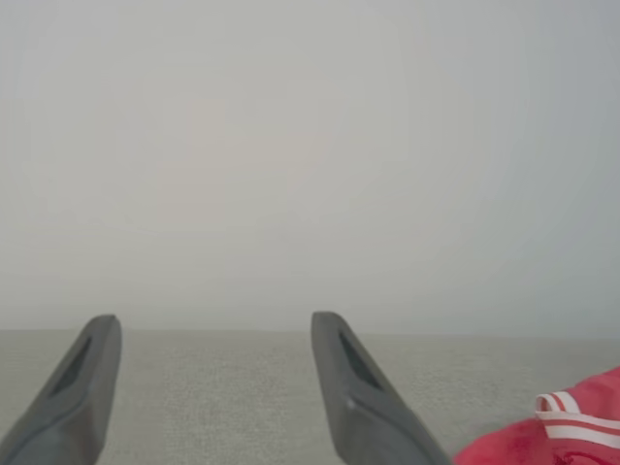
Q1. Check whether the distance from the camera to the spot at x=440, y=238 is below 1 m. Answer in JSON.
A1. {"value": true}

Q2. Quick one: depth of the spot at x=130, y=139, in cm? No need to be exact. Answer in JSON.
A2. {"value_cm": 53}

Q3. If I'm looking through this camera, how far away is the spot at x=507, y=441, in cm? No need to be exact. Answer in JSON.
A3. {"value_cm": 31}

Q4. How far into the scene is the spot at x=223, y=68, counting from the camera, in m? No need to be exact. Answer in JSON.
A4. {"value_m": 0.53}

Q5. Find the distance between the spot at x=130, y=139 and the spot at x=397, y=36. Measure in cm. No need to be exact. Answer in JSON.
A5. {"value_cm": 32}

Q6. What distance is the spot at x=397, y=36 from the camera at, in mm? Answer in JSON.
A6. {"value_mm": 572}

